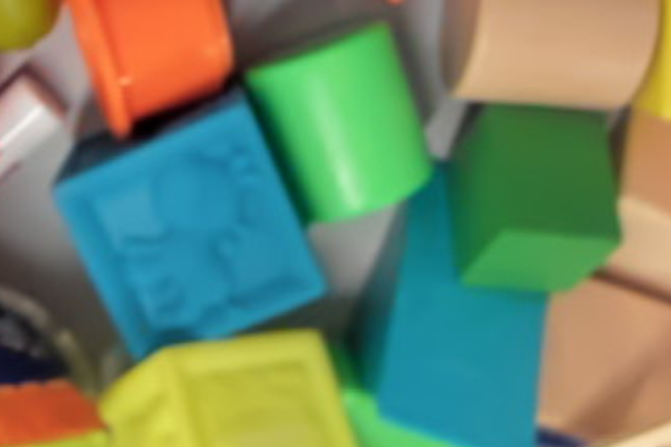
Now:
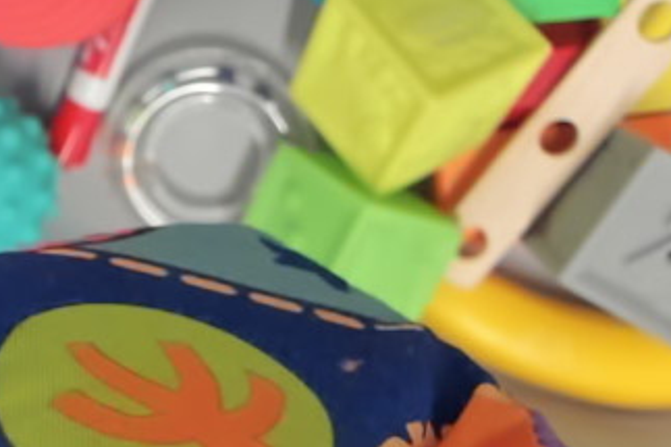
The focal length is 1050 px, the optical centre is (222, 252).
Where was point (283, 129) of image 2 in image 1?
hidden
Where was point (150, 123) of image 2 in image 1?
out of view
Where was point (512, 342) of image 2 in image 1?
out of view
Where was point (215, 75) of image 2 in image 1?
hidden
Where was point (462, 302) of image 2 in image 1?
out of view
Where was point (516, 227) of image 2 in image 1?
out of view
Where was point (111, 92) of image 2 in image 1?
out of view
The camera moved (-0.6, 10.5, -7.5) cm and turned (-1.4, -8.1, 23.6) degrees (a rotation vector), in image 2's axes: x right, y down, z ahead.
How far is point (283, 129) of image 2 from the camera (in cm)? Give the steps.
Same point in image 1: hidden, so can't triangulate
Depth ≈ 41.6 cm
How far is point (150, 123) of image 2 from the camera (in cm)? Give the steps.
Same point in image 1: out of view, so can't triangulate
Depth ≈ 41.4 cm
